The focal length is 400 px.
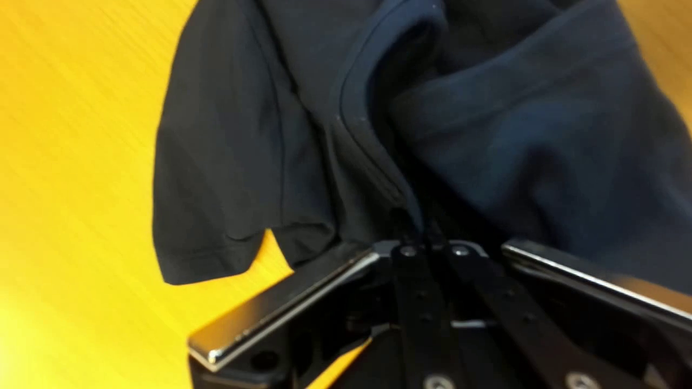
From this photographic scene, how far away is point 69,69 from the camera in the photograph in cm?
28.5

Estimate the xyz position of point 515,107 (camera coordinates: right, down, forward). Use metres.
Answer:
(0.069, -0.036, 0.162)

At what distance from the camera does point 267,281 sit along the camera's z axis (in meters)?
0.282

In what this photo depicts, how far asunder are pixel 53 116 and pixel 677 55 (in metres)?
0.390

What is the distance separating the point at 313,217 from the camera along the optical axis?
19.9 cm

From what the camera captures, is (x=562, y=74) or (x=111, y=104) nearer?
(x=562, y=74)

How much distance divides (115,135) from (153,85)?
54 millimetres

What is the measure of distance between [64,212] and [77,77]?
0.116 metres

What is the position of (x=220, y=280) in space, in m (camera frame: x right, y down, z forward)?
(-0.094, 0.064, 0.297)

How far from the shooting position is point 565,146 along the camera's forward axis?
161mm

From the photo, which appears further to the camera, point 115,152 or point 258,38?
point 115,152

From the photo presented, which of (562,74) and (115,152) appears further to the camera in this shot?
(115,152)

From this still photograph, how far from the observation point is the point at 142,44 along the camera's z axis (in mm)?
260

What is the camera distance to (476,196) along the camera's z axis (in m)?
0.167

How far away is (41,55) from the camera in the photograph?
11.38 inches

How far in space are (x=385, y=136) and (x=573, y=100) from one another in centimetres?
7.7

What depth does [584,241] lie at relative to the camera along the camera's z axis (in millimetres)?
171

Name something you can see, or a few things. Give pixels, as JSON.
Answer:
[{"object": "garment", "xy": [233, 161]}]
